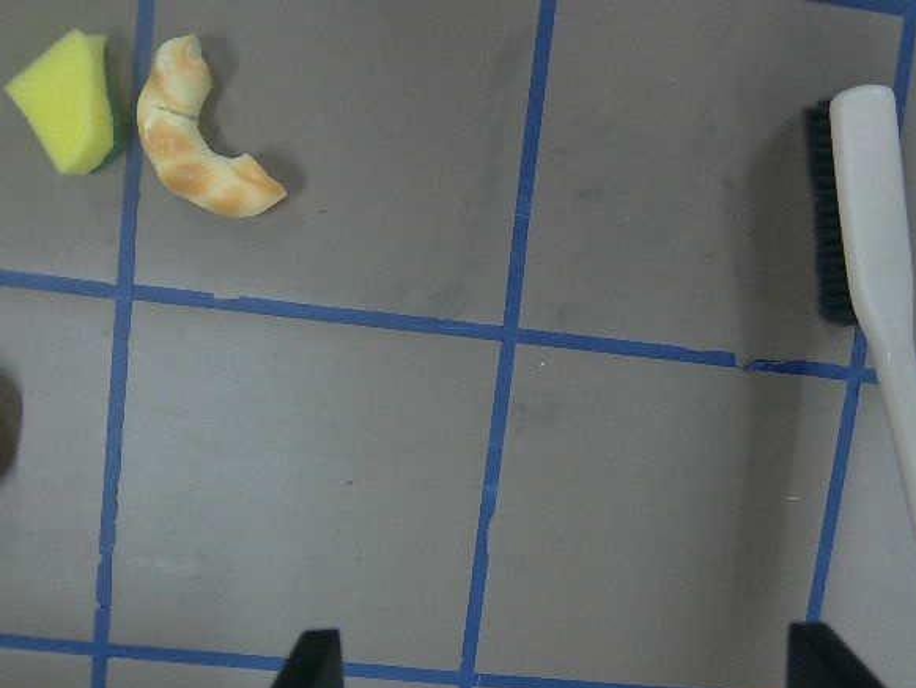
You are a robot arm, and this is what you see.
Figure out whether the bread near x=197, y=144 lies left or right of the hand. Going by the photo, left.
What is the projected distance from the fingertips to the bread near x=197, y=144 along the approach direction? 29.5 centimetres more.
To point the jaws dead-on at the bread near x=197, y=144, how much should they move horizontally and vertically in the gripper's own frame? It's 20.0 centimetres left and 17.3 centimetres up.
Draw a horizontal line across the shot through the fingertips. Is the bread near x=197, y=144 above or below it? In the shot, the bread near x=197, y=144 is above the fingertips.
